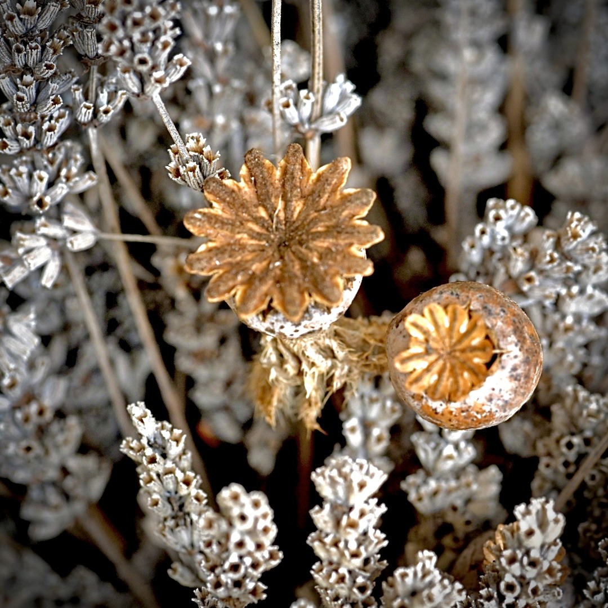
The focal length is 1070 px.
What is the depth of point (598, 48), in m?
0.205
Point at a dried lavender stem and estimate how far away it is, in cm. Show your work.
Pixel: (142, 312)
Edge pixels: (88, 130), (209, 501)
Apparent size = √((209 − 88)² + (501 − 130)²) = 390 px
Real size ≈ 6.2 cm
Distance = focal length × real size / apparent size = 1070 × 6.2 / 390 = 17.0 cm
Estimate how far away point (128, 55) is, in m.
0.134
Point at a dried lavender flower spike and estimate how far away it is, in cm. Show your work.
Pixel: (329, 106)
Edge pixels: (281, 112), (360, 100)
Apparent size = √((360 − 281)² + (112 − 100)²) = 80 px
Real size ≈ 1.2 cm
Distance = focal length × real size / apparent size = 1070 × 1.2 / 80 = 16.1 cm
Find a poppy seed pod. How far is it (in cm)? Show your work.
Pixel: (464, 356)
Edge pixels: (387, 335), (539, 376)
Apparent size = √((539 − 387)² + (376 − 335)²) = 157 px
Real size ≈ 2.0 cm
Distance = focal length × real size / apparent size = 1070 × 2.0 / 157 = 13.6 cm
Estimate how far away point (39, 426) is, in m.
0.166
